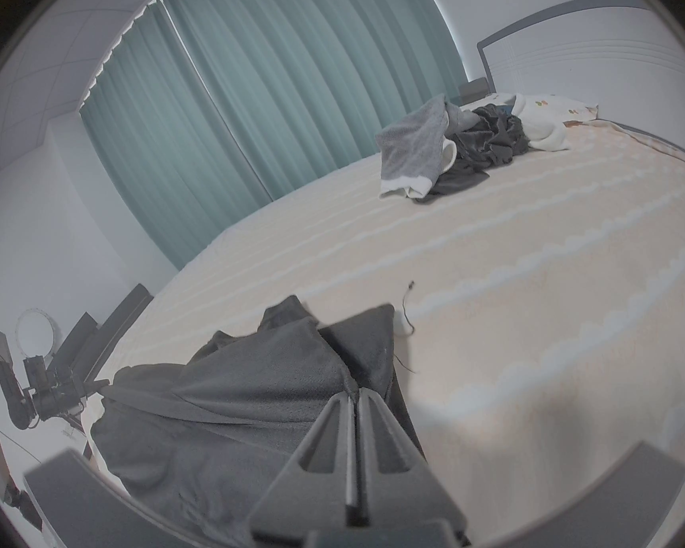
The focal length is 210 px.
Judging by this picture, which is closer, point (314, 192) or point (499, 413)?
point (499, 413)

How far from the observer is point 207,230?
5.801 ft

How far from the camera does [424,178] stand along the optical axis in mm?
272

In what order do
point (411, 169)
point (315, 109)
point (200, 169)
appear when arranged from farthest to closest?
point (200, 169)
point (315, 109)
point (411, 169)

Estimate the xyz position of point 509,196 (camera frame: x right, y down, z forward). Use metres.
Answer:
(0.211, -0.101, 0.208)

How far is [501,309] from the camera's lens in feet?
0.38

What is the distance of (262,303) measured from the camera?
26.6cm

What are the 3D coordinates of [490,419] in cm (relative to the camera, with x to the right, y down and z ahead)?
(7.2, 7.0, 7.2)

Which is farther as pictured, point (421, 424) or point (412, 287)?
point (412, 287)

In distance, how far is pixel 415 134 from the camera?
1.037 feet

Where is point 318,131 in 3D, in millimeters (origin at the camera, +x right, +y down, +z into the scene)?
(-176, -1000, 1286)

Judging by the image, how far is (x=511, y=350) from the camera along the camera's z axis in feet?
0.30

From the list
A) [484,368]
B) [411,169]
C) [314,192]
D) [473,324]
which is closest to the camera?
[484,368]

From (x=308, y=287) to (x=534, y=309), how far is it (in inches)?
8.56

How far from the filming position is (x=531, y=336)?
0.09 metres

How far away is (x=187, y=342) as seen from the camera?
285 millimetres

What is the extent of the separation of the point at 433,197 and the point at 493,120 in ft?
0.72

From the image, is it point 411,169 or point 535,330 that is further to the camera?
point 411,169

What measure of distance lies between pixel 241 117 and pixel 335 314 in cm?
171.5

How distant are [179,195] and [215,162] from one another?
0.53 meters

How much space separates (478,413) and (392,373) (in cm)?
5.2

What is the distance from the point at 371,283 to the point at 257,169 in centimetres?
163.9

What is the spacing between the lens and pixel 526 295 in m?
0.11
